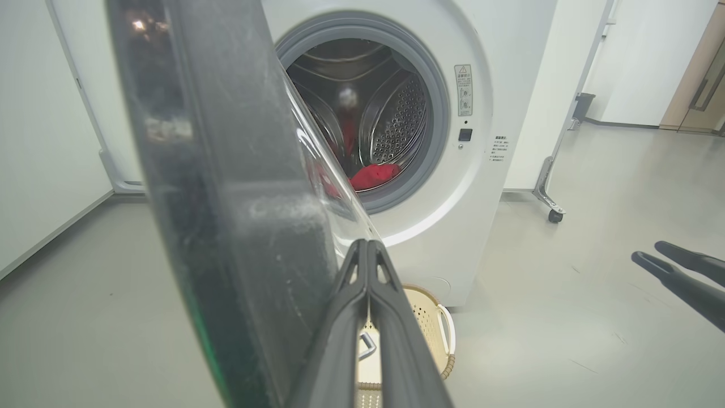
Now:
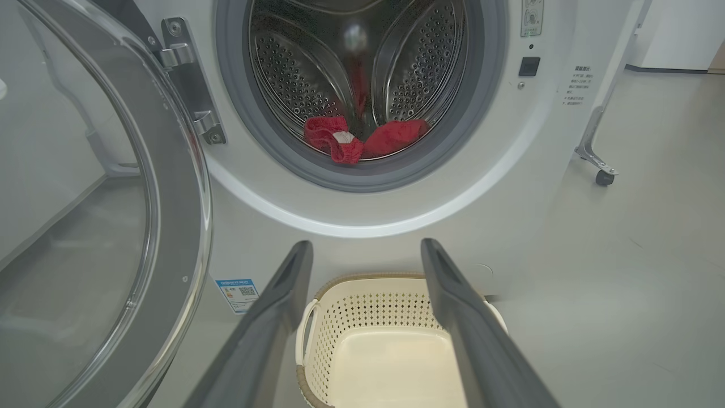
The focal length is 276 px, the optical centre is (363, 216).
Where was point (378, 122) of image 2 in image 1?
[363, 162]
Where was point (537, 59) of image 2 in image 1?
[470, 130]
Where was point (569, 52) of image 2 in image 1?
[491, 127]
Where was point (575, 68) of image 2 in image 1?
[496, 137]
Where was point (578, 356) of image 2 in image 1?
[520, 360]
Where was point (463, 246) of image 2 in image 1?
[425, 263]
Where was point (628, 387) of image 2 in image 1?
[561, 388]
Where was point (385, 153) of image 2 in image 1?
[366, 187]
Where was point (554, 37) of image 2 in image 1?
[480, 117]
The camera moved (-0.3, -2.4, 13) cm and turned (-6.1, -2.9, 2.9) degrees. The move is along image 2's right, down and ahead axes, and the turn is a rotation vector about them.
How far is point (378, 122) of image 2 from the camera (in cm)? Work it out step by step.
Match in image 1: (363, 162)
Lens distortion: small
Without the rotation = (363, 162) rotated by (6.1, 2.9, -2.9) degrees = (374, 130)
Disparity in y = 130 - 122 = 8 px, too small to triangulate
Depth by eye ~ 42.4 cm
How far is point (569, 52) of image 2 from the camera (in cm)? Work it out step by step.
Match in image 1: (491, 127)
Lens distortion: too large to triangulate
Depth by eye ~ 29.4 cm
